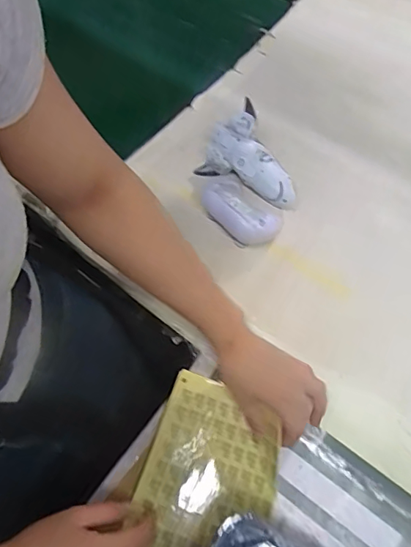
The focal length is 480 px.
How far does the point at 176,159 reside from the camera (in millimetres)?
727

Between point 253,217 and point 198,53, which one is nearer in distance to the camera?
point 253,217

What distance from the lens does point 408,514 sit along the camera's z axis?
20.01 inches

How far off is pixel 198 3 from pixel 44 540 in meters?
0.909

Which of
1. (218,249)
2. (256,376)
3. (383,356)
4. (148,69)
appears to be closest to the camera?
(256,376)

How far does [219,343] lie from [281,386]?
0.078 meters

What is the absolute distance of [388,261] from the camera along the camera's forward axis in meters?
0.641

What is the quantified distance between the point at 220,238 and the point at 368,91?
1.216ft

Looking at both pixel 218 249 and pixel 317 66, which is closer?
pixel 218 249

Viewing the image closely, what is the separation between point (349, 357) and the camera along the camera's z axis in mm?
585

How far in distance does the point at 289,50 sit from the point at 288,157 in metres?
0.240

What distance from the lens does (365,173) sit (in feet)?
2.327

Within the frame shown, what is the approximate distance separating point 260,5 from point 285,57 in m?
0.150

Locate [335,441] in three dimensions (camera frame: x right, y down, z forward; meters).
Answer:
(0.144, 0.185, 0.543)

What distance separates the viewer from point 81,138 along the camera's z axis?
0.380m

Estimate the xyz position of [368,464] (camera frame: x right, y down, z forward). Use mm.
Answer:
(177, 206, 530)

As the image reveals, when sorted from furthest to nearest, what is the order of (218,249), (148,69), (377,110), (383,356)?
1. (148,69)
2. (377,110)
3. (218,249)
4. (383,356)

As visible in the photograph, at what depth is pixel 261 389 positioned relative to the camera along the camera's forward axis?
50.1 cm

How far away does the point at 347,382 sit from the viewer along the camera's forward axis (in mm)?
572

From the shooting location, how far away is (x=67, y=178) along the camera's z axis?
396 mm

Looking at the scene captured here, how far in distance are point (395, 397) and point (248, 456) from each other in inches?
7.17

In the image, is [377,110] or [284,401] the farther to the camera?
[377,110]

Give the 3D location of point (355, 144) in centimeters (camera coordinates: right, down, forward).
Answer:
(23.6, -20.3, 73.9)
